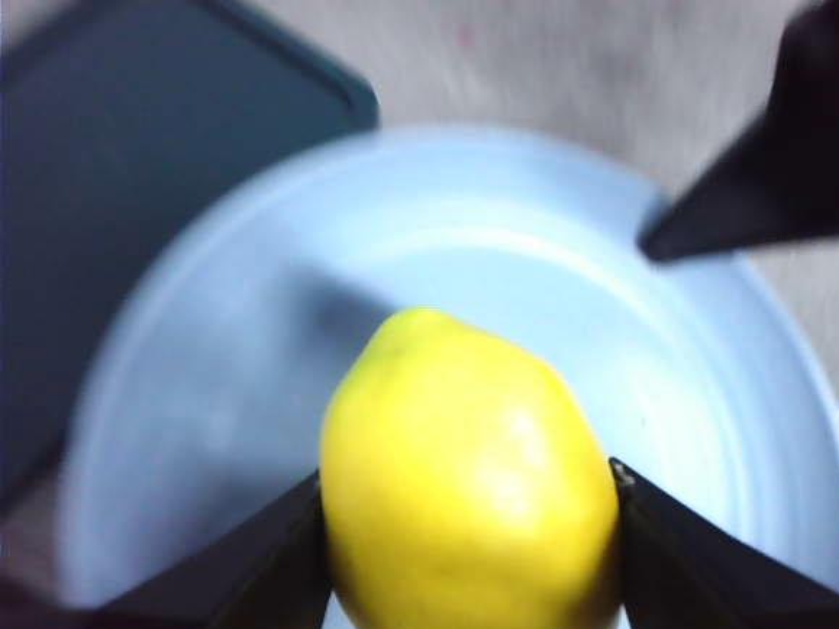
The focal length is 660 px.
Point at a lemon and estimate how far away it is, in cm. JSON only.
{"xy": [465, 500], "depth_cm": 9.6}
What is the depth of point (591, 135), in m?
0.34
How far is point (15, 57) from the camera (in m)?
0.31
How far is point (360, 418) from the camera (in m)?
0.11
